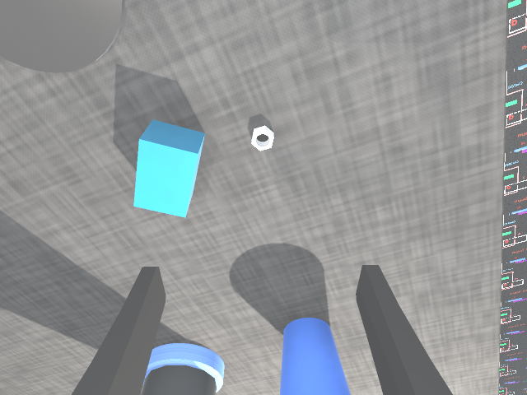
For the fingertips to be even with the block, the arm must advance 10 cm.
Relative to the end effector, the cup falls on the right.
The cup appears at a camera distance of 29 cm.
The approach-axis offset between the TCP and the nut is 12 cm.
The block is positioned to the gripper's left.
